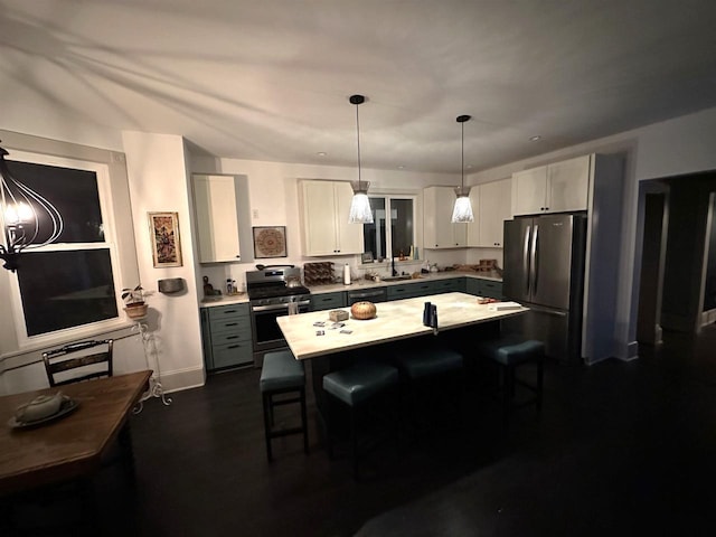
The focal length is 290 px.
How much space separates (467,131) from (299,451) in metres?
3.36

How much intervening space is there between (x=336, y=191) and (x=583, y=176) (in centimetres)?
298

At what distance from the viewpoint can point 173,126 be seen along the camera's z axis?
108 inches

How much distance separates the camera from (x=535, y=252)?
3.52 meters

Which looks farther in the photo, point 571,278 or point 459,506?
point 571,278

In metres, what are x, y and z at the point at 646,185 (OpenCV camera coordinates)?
(3.24, -0.94, 3.30)

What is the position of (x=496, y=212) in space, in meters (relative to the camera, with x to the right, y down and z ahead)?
(2.20, -0.90, 4.69)

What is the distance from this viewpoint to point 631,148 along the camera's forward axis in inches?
129

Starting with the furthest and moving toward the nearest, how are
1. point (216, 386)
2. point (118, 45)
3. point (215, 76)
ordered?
point (216, 386) → point (215, 76) → point (118, 45)

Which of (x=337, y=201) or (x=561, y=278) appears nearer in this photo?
(x=561, y=278)

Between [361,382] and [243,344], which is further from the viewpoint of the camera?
[243,344]

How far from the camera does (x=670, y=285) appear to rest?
4484 mm

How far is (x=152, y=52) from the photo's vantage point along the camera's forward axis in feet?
5.41

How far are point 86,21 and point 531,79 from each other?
8.56ft

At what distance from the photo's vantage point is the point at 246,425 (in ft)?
8.34

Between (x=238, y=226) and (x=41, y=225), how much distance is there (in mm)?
1885

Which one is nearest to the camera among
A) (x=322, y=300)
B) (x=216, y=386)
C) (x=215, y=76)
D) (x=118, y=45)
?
(x=118, y=45)

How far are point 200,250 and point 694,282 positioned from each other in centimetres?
686

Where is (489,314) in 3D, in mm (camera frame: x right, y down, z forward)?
(1097, 388, 2455)

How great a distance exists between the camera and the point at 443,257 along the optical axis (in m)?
5.45

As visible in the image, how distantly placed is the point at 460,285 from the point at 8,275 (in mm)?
5184

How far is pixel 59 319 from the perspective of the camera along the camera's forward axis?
2.51m

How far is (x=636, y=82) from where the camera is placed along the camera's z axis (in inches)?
85.6
